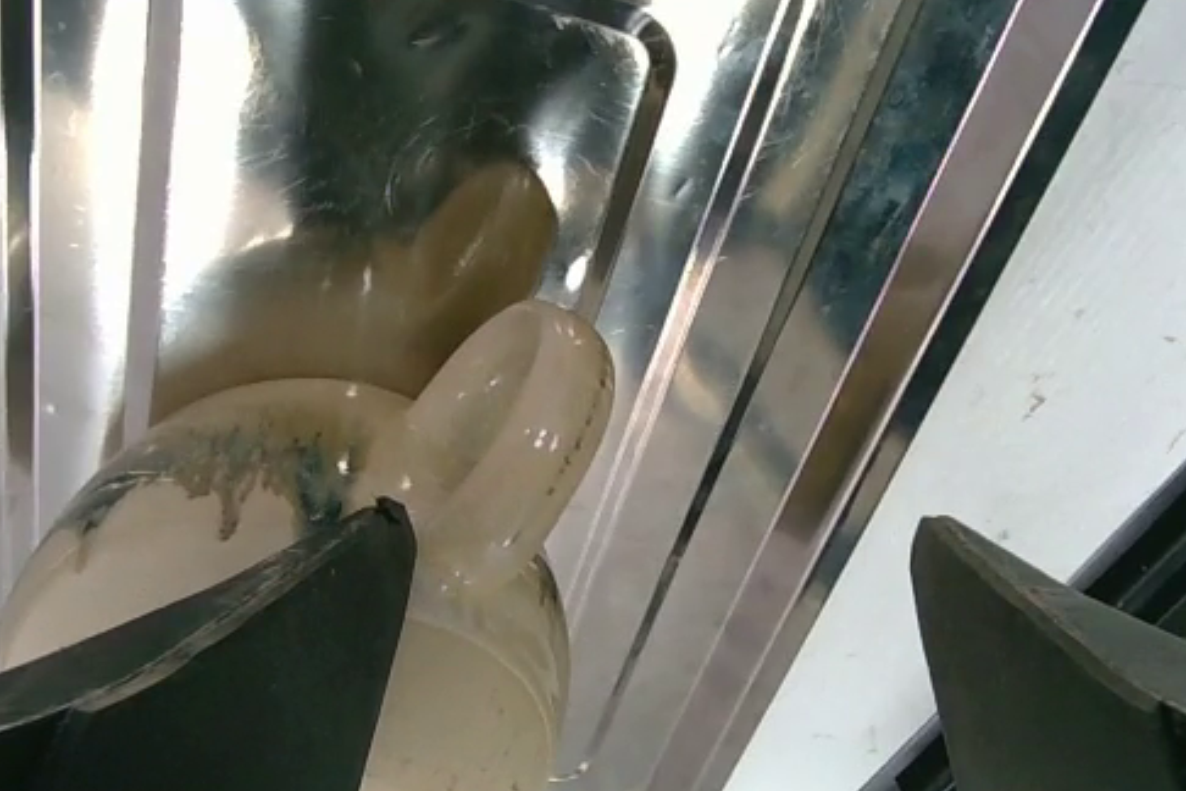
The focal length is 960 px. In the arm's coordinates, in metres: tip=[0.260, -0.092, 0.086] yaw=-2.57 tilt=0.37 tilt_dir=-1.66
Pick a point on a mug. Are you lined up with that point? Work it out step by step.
Mug: at (455, 743)
Going straight down, the gripper lands at: (590, 312)
Offset right in the picture ≈ -0.037 m
Offset up in the picture ≈ -0.044 m
Picture right, in the arm's axes = (cos(yaw), sin(yaw)) = (cos(-2.57), sin(-2.57)) = (-0.841, -0.541)
Picture up, in the arm's axes = (-sin(yaw), cos(yaw)) = (0.541, -0.841)
Move = offset right × picture right + offset up × picture up = -0.037 × (-0.841, -0.541) + (-0.044) × (0.541, -0.841) = (0.007, 0.057) m
Goal = tip + move = (0.260, -0.092) + (0.007, 0.057) = (0.267, -0.035) m
Distance to move = √(0.007² + 0.057²) = 0.057 m
Lined up (within 0.02 m)? 0.057 ≥ 0.02, so no
